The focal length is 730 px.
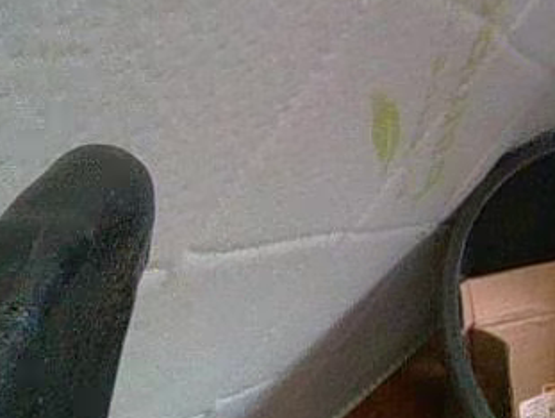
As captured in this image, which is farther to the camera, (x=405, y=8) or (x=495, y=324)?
(x=495, y=324)

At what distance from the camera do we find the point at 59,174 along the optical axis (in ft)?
0.291

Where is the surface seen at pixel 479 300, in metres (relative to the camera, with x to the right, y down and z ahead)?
(0.128, 0.058, 0.456)

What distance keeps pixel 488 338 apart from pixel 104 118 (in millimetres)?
354

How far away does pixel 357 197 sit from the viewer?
0.974 feet

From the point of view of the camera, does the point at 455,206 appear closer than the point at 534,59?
No

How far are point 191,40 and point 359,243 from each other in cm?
19.4

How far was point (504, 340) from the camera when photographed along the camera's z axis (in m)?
0.467

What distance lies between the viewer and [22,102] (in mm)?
141

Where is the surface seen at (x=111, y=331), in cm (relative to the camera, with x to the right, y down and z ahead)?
(-1.9, 1.4, 8.7)

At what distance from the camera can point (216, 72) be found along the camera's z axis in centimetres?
17.6

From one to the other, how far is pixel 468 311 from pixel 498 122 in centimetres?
13.4

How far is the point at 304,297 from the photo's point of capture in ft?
1.097

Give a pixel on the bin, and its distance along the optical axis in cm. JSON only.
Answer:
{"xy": [546, 170], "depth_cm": 45.7}

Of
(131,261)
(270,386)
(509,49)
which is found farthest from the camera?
(270,386)

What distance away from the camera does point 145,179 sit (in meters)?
0.095

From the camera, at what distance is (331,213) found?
28.8 cm

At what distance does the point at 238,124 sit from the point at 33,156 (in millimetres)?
60
